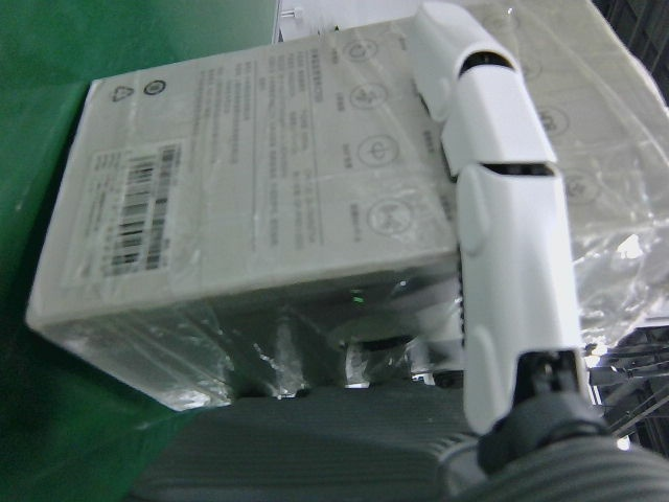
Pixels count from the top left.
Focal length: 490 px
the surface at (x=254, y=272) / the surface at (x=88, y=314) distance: 1.4 inches
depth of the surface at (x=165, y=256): 4.1 inches
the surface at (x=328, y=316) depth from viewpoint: 4.4 inches
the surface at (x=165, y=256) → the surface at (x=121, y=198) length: 0.9 inches
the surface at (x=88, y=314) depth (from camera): 3.9 inches
